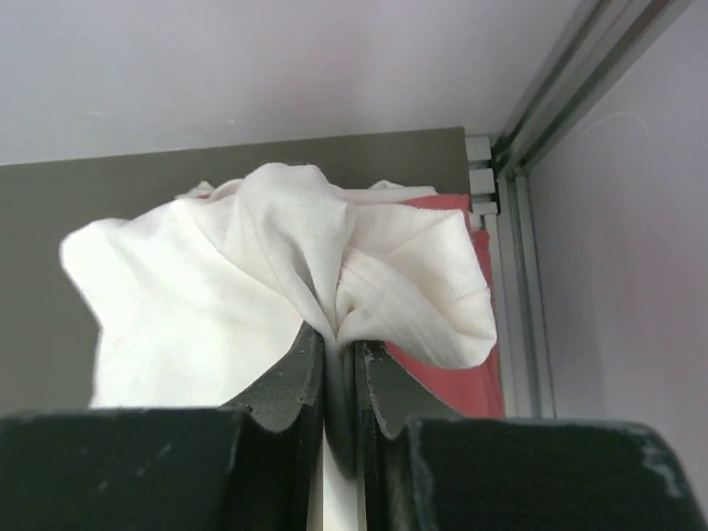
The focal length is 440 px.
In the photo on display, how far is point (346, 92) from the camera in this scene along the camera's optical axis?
1.000ft

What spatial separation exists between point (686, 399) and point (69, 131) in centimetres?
43.7

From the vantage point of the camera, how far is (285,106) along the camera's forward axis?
0.318m

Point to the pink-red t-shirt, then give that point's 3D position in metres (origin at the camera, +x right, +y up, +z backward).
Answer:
(459, 382), at (0.062, -0.067, -0.255)

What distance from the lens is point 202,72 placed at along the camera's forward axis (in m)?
0.274

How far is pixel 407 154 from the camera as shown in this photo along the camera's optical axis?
0.357 metres

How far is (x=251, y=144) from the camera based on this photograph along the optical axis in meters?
0.367

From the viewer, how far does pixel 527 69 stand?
11.38 inches

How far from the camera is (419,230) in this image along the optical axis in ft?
0.449

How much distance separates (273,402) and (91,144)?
0.365m

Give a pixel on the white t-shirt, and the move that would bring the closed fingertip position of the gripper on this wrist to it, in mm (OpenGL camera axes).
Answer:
(278, 254), offset (-19, 24, 20)

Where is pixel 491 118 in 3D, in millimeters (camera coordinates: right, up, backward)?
(111, 121, -349)

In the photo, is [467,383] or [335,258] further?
[467,383]

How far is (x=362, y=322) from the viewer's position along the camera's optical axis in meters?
0.119

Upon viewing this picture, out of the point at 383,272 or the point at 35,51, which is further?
the point at 35,51

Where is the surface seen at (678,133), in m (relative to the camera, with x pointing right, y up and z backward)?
(0.152, 0.064, -0.201)

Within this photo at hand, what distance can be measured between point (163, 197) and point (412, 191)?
21.0 centimetres

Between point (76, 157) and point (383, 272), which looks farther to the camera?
point (76, 157)

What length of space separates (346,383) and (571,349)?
11.44 inches

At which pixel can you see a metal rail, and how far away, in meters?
(514, 245), 0.388 meters
